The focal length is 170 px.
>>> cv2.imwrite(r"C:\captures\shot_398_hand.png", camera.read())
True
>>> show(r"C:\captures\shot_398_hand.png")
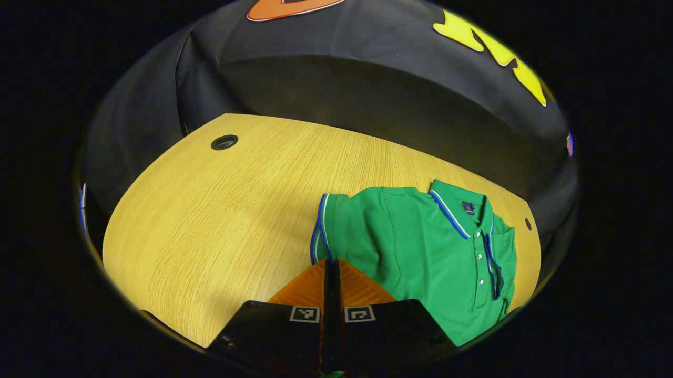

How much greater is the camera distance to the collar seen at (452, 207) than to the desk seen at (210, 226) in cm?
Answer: That's about 6.5 cm.
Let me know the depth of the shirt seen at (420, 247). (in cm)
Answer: Its depth is about 16.3 cm.
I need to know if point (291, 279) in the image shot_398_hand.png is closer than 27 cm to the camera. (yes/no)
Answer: yes
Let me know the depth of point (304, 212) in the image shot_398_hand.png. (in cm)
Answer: Somewhere near 17.5 cm.
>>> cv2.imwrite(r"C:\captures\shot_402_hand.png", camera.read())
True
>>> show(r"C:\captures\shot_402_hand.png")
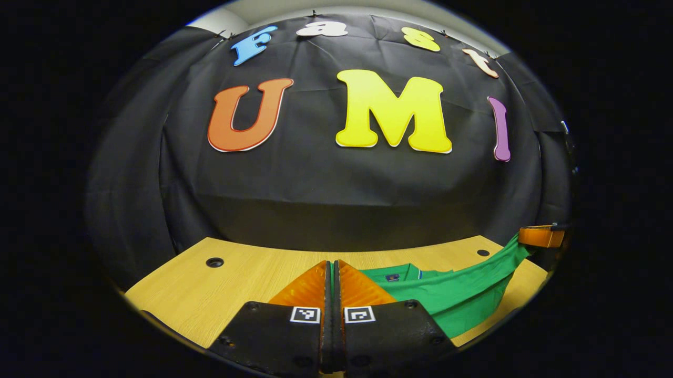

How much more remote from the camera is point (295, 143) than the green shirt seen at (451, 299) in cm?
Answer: Something like 21.5 cm.
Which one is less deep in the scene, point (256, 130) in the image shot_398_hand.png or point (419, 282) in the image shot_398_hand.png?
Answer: I'd say point (419, 282) in the image shot_398_hand.png.
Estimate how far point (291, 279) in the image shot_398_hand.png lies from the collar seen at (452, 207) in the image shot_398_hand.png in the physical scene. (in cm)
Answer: Looks like 23.5 cm.
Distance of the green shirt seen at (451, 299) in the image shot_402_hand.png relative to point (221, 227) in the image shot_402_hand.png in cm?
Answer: That's roughly 65.9 cm.
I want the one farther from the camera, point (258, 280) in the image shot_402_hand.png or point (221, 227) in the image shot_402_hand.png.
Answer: I think point (221, 227) in the image shot_402_hand.png.
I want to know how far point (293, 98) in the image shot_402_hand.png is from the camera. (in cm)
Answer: 41.2 cm.
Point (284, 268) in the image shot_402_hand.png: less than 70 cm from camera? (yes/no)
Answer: yes
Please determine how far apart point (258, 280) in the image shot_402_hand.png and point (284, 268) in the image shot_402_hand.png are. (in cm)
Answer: Close to 7.8 cm.
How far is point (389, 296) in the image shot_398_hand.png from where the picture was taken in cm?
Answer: Looks like 8.1 cm.
